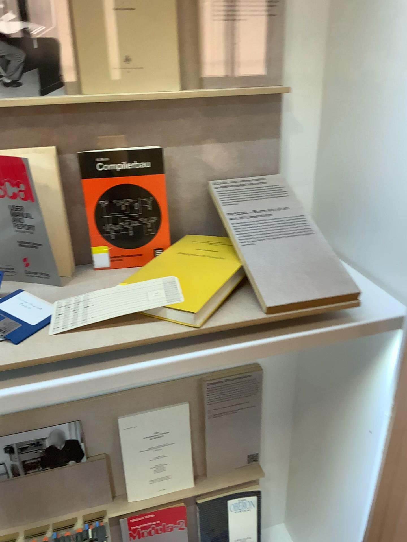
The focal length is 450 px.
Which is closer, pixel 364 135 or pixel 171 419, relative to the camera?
pixel 364 135

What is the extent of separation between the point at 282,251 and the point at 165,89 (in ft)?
1.08

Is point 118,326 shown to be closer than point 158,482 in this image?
Yes

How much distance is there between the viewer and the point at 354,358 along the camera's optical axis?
89 cm

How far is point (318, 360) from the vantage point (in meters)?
1.03

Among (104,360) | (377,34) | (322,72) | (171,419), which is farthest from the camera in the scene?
(171,419)

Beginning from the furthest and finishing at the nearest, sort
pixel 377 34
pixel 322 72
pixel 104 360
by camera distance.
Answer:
1. pixel 322 72
2. pixel 377 34
3. pixel 104 360

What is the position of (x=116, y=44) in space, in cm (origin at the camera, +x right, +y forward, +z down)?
(-14, 71, -35)

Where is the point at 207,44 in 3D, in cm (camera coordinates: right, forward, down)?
(1, 76, -37)

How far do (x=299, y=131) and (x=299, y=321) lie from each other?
1.36 ft

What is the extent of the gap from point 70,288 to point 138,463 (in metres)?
0.57

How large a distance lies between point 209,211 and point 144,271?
0.67 feet

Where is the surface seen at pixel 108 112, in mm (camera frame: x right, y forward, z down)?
(-159, 757, -257)

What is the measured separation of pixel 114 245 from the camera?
31.6 inches

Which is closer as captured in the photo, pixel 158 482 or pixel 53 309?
pixel 53 309

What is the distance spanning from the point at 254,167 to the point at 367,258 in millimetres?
268

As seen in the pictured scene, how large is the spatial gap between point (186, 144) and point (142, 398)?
60 cm

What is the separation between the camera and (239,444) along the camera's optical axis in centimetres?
118

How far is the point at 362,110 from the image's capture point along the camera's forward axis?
2.51ft

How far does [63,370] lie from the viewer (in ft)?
1.96

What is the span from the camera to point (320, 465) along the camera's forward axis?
1104 millimetres

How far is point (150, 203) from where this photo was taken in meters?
0.80

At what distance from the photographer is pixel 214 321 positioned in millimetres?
632
